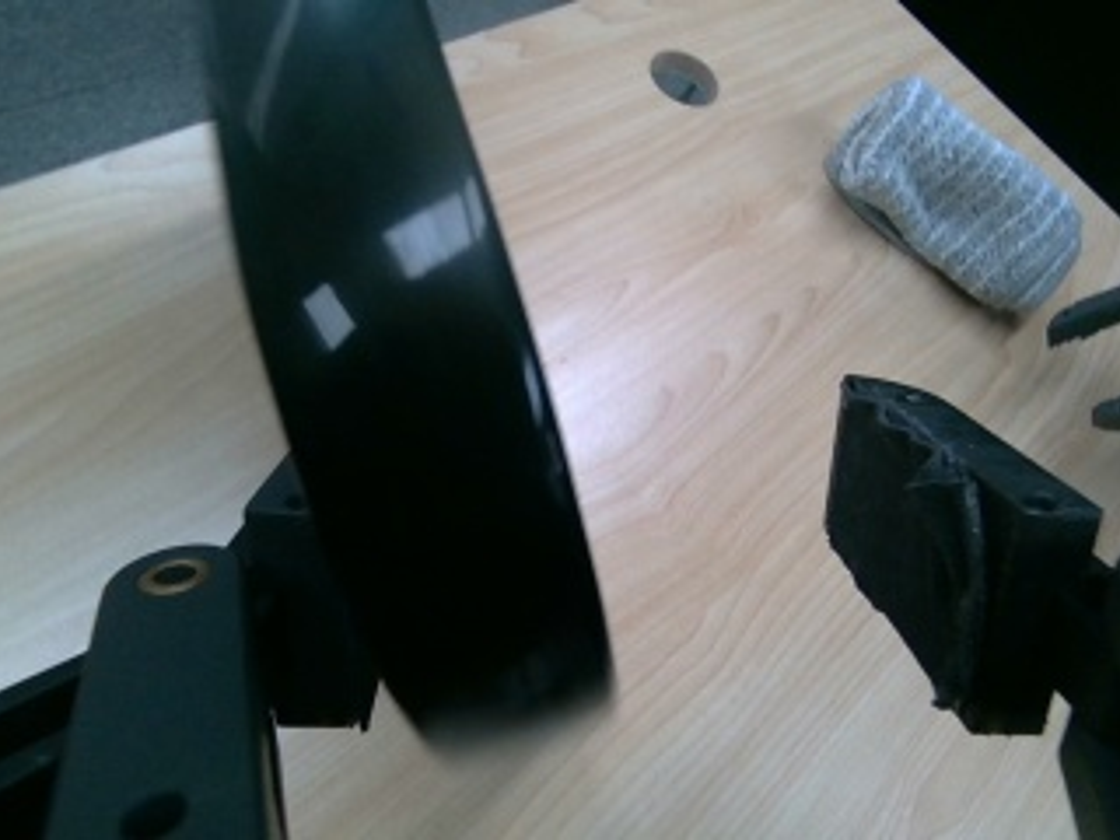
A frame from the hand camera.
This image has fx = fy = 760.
[request] Please, the length of the cloth located at (943, 187)? (in cm) A rough figure will do. Leave out the unit.
[reply] 15
[request] Depth to the cloth located at (943, 187), please. (in cm) A rough figure will do. Leave out the unit.
[reply] 45
